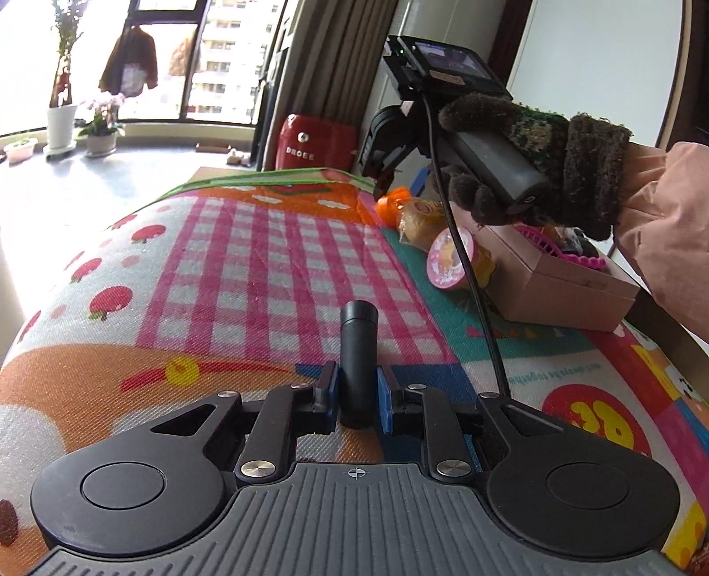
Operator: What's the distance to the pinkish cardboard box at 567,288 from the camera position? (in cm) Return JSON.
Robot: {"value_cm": 26.0}
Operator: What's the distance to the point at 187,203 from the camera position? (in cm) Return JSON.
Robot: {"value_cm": 28.2}
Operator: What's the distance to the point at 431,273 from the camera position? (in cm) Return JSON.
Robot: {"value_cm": 28.7}
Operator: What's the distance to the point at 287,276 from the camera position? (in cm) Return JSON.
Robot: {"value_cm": 23.4}
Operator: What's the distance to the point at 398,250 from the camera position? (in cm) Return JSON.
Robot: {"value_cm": 32.8}
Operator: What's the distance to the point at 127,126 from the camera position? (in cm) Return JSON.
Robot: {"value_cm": 208.6}
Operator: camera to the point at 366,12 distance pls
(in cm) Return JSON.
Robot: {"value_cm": 87.7}
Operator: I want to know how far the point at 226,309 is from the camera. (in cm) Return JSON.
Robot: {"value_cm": 18.7}
